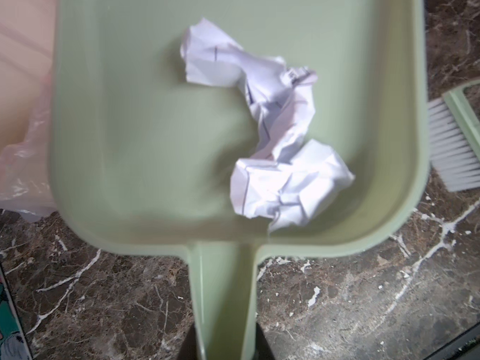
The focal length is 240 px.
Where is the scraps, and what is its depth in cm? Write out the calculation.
Location: (278, 141)
Endpoints: (239, 44), (304, 223)
Size in pixels = √((304 - 239)² + (223 - 44)²) = 190 px
Real size ≈ 7.3 cm
Depth = focal length × real size / size in pixels = 240 × 7.3 / 190 = 9.2 cm
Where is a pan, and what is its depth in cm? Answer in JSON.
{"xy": [149, 141], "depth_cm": 10.6}
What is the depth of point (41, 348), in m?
0.433
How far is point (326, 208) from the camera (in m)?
0.093
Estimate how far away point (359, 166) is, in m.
0.093
